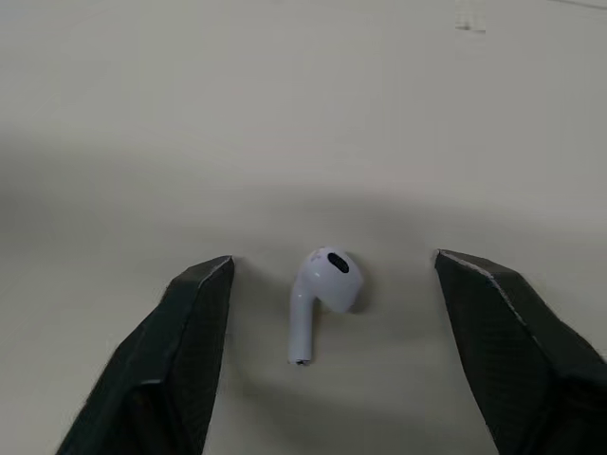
Prompt: What's the distance to the point at <263, 333> from the camera position? Roughly is fine. Tell me briefly.
Response: From where the picture was taken, the point at <263, 333> is about 10 cm away.

Prompt: does the camera sit more than 11 cm from the point at <169, 356>
Response: no

Prompt: Check if the point at <321, 396> is closer to camera than the point at <521, 333>.
Response: no

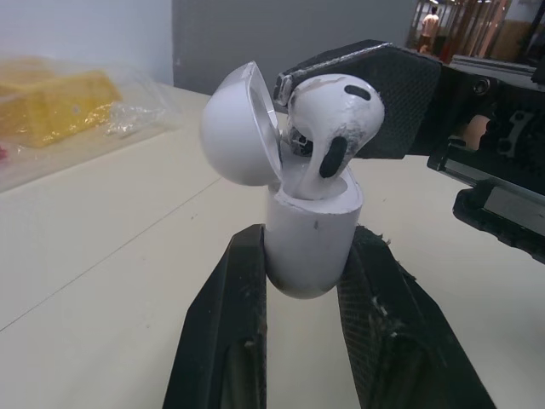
Prompt: What's the distance to the point at <111, 271> from the camera position? Roughly is fine. Tell me briefly.
Response: From where the picture was taken, the point at <111, 271> is about 26 cm away.

Prompt: does the camera sit more than 4.2 cm from the point at <327, 256>
Response: yes

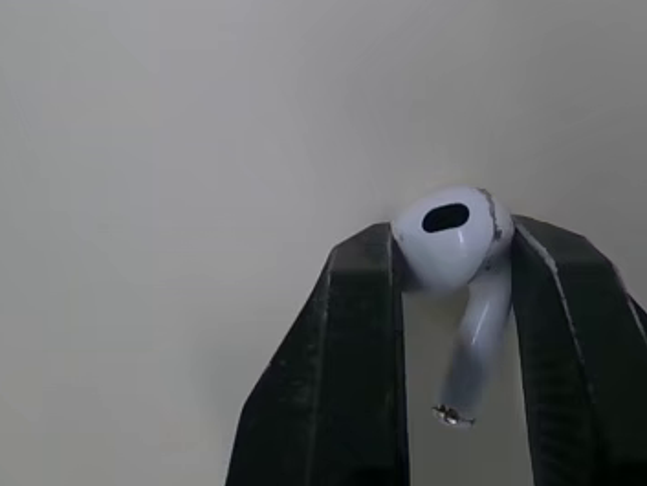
Prompt: What's the distance to the point at <515, 323> from the camera position? Roughly is fine. Tell me briefly.
Response: From where the picture was taken, the point at <515, 323> is about 10 cm away.

Prompt: does the camera sit more than 4 cm from the point at <250, 446>
Response: yes

